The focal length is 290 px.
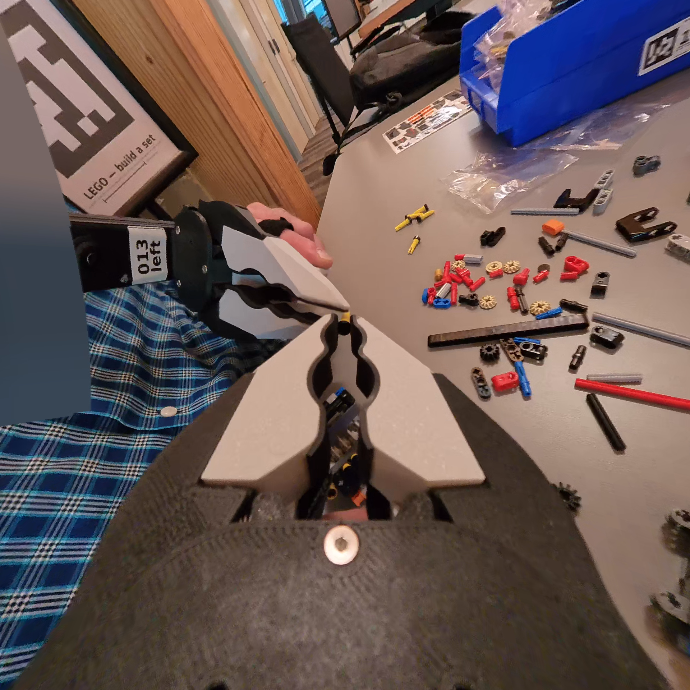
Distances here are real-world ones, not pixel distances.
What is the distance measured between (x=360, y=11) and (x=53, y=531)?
9.819 feet

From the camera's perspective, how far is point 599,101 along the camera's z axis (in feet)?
1.03

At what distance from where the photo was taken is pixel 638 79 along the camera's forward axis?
0.30 metres

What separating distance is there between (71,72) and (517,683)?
739 mm

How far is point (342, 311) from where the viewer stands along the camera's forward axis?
0.16 metres

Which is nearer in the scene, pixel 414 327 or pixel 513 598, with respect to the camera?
pixel 513 598

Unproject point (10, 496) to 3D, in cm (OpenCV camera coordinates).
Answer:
(-17.0, 7.7, 14.7)

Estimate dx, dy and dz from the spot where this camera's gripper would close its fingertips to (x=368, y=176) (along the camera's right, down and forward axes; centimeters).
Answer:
(4.2, -28.5, 36.5)

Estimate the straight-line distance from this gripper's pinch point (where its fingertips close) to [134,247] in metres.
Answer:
0.16

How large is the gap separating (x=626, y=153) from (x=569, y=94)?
0.341 ft

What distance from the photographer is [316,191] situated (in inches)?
115.87

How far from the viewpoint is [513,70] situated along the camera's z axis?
0.29 metres

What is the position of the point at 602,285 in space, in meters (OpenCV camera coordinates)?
(0.173, -0.040, 0.194)

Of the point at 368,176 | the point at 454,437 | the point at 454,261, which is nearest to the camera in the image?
the point at 454,437

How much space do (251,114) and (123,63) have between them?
0.22 meters

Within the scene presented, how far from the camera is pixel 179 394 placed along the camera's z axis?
23.4cm

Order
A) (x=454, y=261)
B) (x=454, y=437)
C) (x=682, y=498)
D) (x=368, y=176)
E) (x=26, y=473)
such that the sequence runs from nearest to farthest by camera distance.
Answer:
(x=454, y=437) < (x=682, y=498) < (x=26, y=473) < (x=454, y=261) < (x=368, y=176)

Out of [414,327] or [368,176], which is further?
[368,176]

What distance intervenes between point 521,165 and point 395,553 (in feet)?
1.31

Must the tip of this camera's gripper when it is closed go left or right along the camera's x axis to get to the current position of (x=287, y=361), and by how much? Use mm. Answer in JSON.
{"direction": "left", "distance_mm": 20}

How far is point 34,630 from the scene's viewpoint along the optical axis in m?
0.13

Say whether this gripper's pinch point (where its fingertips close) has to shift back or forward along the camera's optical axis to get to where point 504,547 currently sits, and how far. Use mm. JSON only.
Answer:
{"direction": "back", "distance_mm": 100}

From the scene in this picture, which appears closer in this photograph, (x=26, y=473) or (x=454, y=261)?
(x=26, y=473)

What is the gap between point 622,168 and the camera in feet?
0.84

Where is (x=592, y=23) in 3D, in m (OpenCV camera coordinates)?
(0.227, -0.294, 0.265)

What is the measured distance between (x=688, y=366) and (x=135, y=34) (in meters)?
0.82

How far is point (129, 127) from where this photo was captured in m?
0.49
